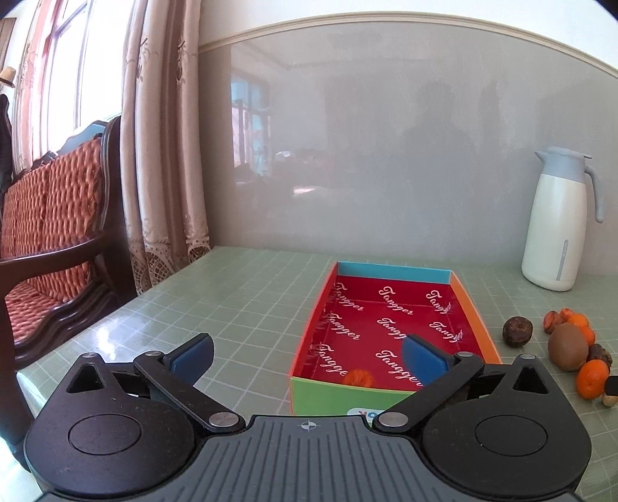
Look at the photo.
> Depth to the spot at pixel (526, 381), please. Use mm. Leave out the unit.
71
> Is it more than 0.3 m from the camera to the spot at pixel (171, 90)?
yes
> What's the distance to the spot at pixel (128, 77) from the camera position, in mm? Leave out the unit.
471
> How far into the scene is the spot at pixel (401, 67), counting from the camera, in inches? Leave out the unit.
18.6
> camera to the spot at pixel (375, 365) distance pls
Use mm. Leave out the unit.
276
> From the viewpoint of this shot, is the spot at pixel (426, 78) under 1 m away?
yes
